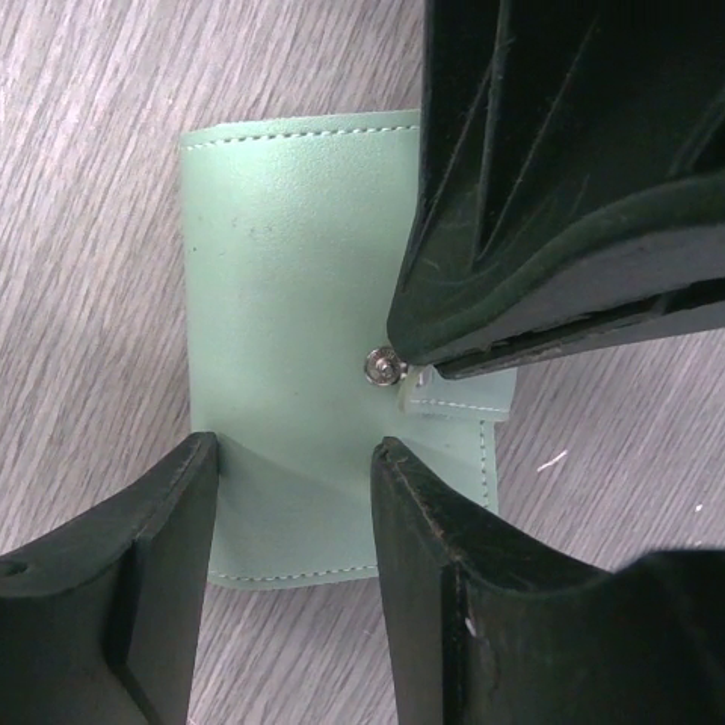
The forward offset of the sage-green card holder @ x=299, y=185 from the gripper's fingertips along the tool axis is 4.1 cm.
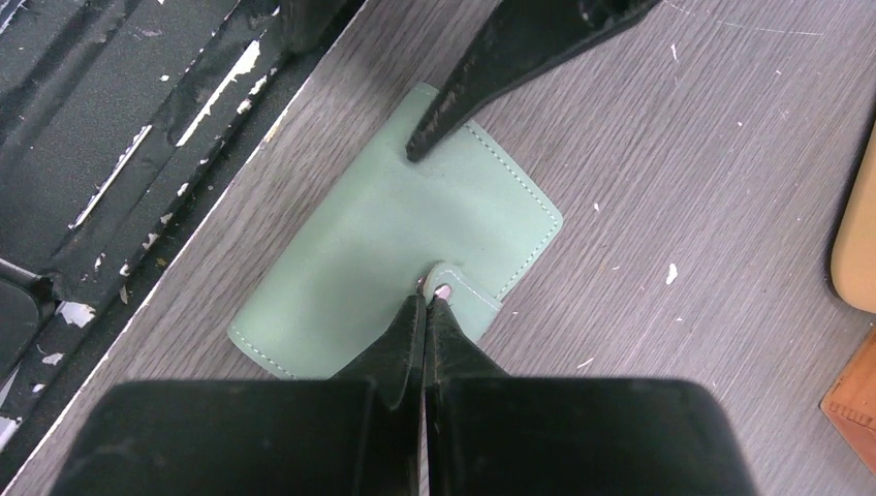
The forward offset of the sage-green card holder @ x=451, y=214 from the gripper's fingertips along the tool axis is 2.7 cm.
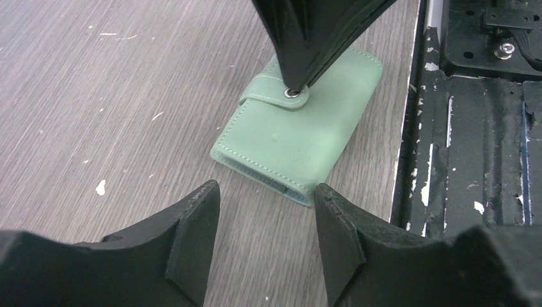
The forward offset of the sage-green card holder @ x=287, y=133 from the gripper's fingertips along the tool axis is 3.3 cm.
